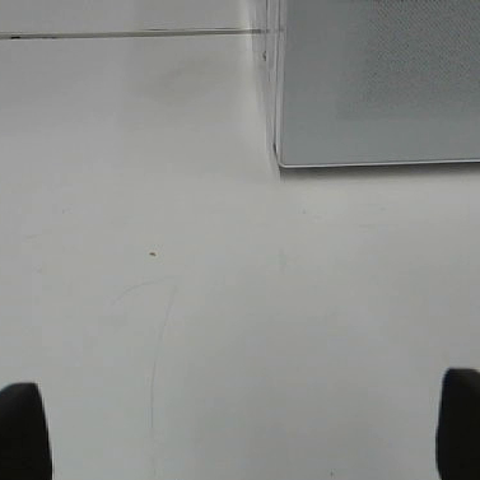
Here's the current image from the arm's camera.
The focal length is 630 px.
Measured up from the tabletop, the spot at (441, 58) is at 112 mm.
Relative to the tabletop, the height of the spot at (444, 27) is 136 mm.
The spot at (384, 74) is 101 mm above the tabletop.
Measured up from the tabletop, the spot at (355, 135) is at 47 mm.
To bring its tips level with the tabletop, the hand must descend 246 mm.
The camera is 358 mm above the tabletop.
